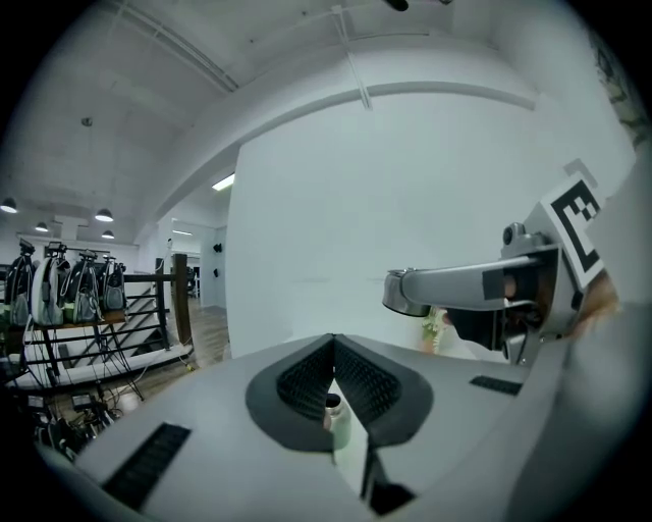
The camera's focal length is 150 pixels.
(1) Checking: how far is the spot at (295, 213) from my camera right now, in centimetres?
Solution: Around 77.8 centimetres
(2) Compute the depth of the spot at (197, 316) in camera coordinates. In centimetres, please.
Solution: Around 297.2 centimetres
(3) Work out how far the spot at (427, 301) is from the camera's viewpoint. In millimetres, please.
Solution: Around 99 millimetres
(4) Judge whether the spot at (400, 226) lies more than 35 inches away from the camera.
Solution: No
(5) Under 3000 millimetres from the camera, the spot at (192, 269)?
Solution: No
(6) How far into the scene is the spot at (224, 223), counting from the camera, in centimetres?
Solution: Around 397.8 centimetres
